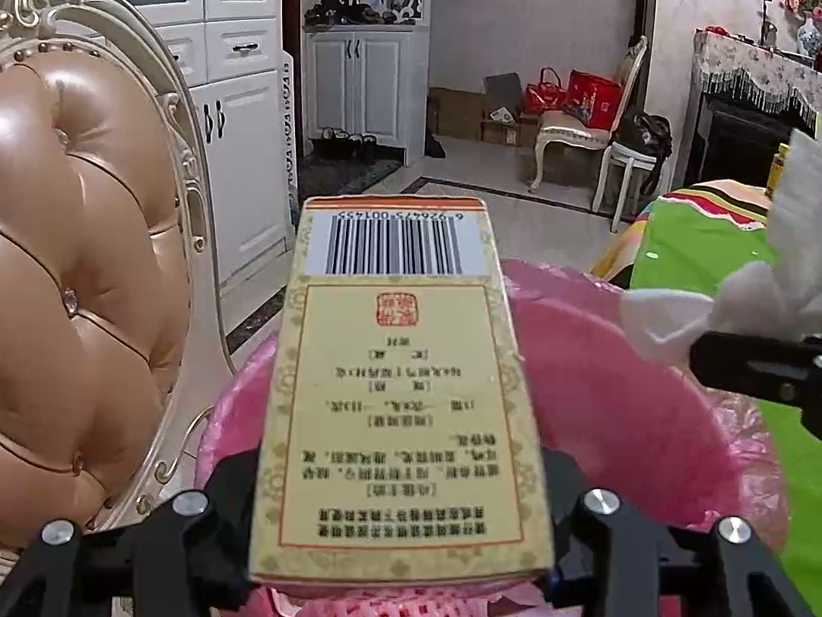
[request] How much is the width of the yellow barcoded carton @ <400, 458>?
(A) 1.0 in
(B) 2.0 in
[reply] (B)
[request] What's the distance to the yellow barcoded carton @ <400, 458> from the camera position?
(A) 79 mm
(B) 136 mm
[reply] (A)
